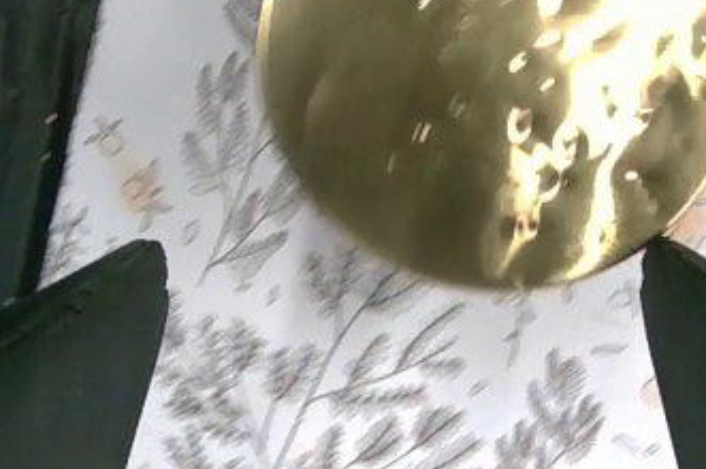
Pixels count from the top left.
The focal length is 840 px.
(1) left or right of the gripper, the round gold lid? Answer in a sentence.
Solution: Pretty sure it's right.
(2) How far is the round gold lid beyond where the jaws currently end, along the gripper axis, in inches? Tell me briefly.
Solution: About 0.8 inches along the axis.
